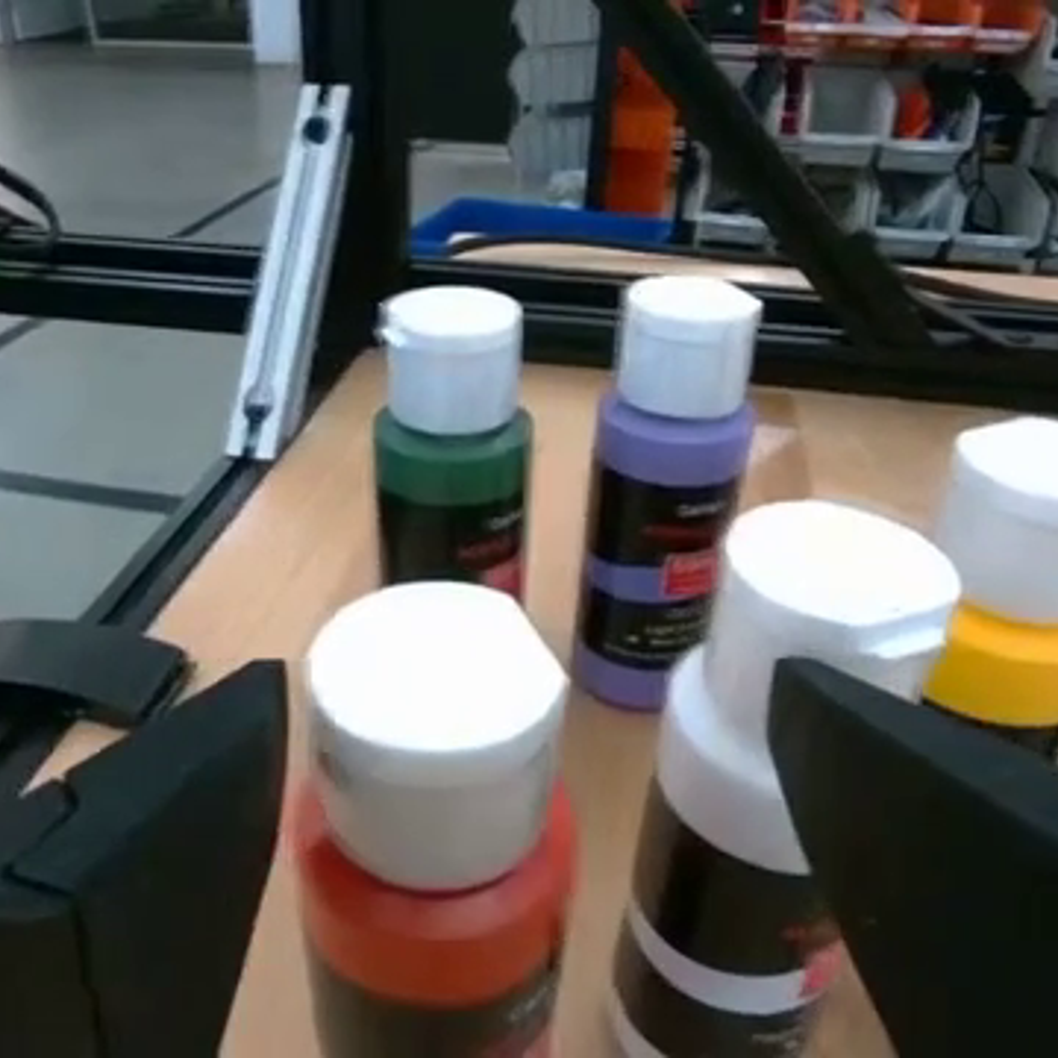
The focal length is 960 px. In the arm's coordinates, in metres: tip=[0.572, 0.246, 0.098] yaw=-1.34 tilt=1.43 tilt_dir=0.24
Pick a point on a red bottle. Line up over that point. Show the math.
Red bottle: pixel (430, 809)
Where the gripper would land: (524, 697)
Error right in the picture ≈ -0.010 m
Error up in the picture ≈ -0.018 m
Picture right, in the arm's axes = (cos(yaw), sin(yaw)) = (cos(-1.34), sin(-1.34)) = (0.229, -0.973)
Picture up, in the arm's axes = (-sin(yaw), cos(yaw)) = (0.973, 0.229)
Move = error right × picture right + error up × picture up = -0.010 × (0.229, -0.973) + (-0.018) × (0.973, 0.229) = (-0.020, 0.006) m
Goal = tip + move = (0.572, 0.246) + (-0.020, 0.006) = (0.552, 0.252) m
Length of the move = √((-0.020)² + 0.006²) = 0.021 m
Lined up before moving (within 0.02 m)? 0.021 ≥ 0.02, so no
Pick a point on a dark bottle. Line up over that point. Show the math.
Dark bottle: pixel (454, 486)
Where the gripper would land: (524, 697)
Error right in the picture ≈ -0.007 m
Error up in the picture ≈ 0.086 m
Picture right, in the arm's axes = (cos(yaw), sin(yaw)) = (cos(-1.34), sin(-1.34)) = (0.229, -0.973)
Picture up, in the arm's axes = (-sin(yaw), cos(yaw)) = (0.973, 0.229)
Move = error right × picture right + error up × picture up = -0.007 × (0.229, -0.973) + 0.086 × (0.973, 0.229) = (0.082, 0.027) m
Goal = tip + move = (0.572, 0.246) + (0.082, 0.027) = (0.654, 0.273) m
Length of the move = √(0.082² + 0.027²) = 0.086 m
Lined up before moving (within 0.02 m)? 0.086 ≥ 0.02, so no
